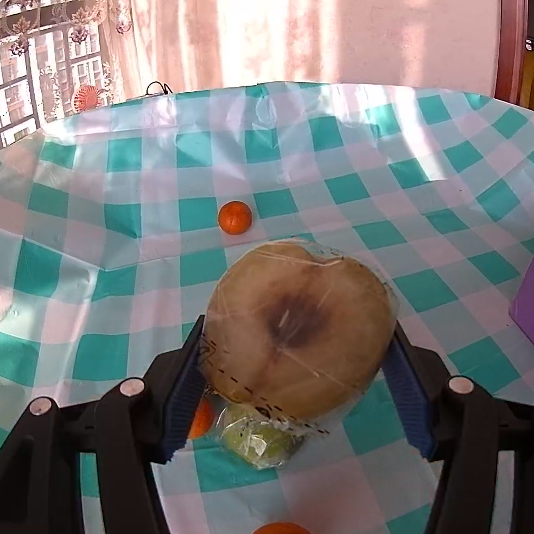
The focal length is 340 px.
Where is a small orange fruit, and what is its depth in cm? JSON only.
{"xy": [234, 216], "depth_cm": 41.5}
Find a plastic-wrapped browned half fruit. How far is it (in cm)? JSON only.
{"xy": [298, 331], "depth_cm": 9.7}
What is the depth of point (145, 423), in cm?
6.6
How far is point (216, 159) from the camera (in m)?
0.50
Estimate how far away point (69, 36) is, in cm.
79.3
